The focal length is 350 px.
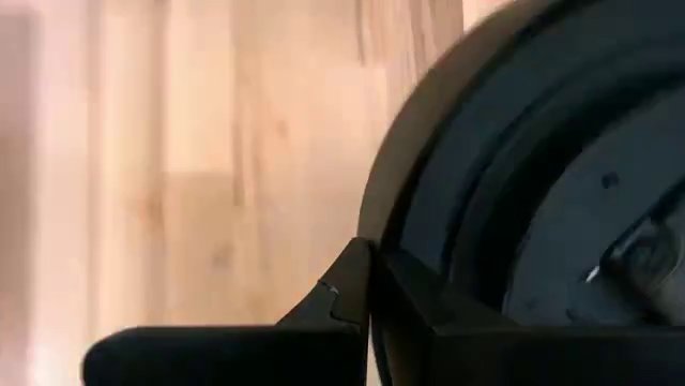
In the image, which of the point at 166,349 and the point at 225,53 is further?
the point at 225,53

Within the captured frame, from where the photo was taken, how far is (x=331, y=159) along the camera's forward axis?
7.55 inches

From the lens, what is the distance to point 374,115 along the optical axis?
0.628 ft

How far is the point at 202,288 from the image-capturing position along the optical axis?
192 millimetres

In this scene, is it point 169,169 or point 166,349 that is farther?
point 169,169

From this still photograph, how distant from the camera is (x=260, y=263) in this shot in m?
0.190

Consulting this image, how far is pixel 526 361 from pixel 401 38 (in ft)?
0.623

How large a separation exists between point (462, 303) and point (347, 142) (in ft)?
0.452

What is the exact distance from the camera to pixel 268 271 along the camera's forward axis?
18.9 cm

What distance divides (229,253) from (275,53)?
11.7cm

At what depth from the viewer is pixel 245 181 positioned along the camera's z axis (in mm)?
196

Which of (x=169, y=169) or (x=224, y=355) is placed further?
(x=169, y=169)

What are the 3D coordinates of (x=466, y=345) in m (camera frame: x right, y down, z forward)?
(0.017, 0.020, 0.045)

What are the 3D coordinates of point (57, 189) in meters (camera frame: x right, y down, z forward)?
(-0.172, -0.002, 0.209)

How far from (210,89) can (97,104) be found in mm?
73

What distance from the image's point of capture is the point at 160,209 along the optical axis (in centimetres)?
20.0

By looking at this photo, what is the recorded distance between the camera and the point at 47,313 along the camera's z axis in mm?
201
